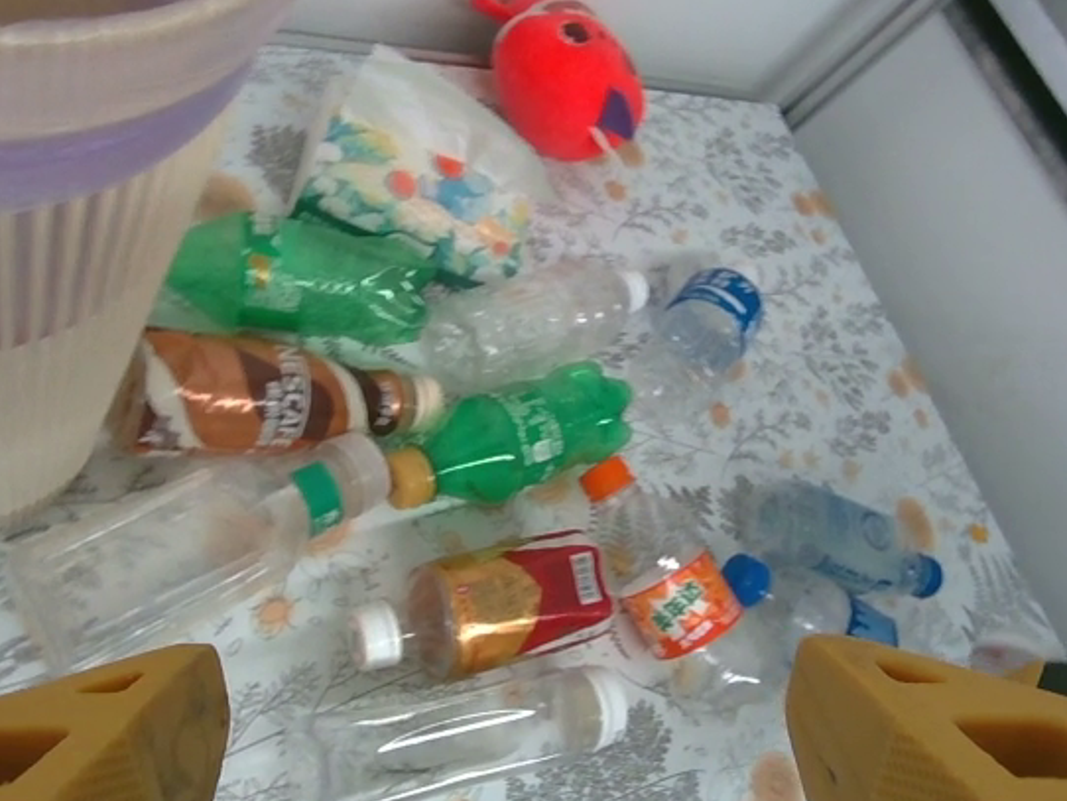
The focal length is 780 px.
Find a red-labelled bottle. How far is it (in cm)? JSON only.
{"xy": [510, 603], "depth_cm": 37.0}
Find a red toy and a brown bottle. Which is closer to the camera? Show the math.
Red toy: at (564, 69), depth ≈ 52.2 cm
Brown bottle: at (254, 400), depth ≈ 35.1 cm
Depths: 35.1 < 52.2
Answer: brown bottle
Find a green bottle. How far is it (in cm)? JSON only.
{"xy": [315, 282], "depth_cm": 39.6}
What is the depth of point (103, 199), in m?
0.141
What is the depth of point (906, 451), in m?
0.681
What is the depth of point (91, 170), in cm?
12.8
